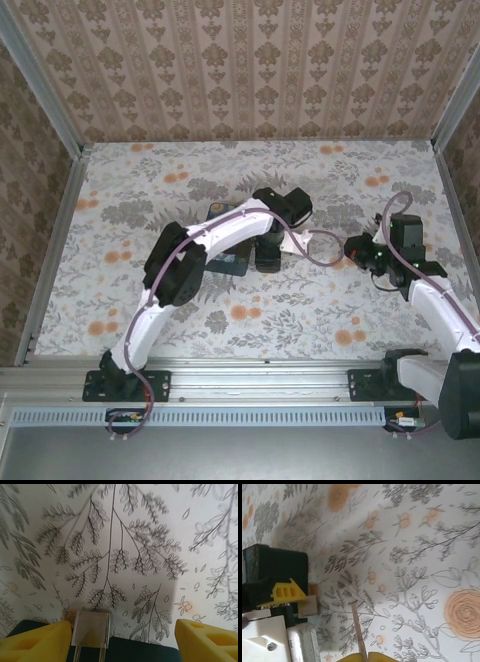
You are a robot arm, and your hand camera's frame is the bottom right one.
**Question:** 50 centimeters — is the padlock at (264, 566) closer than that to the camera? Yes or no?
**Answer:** Yes.

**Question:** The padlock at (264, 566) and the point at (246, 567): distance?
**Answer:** Roughly 4.6 centimeters.

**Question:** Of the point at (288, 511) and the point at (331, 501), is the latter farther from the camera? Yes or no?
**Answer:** No.

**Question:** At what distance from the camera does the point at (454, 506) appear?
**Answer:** Roughly 18.7 centimeters.

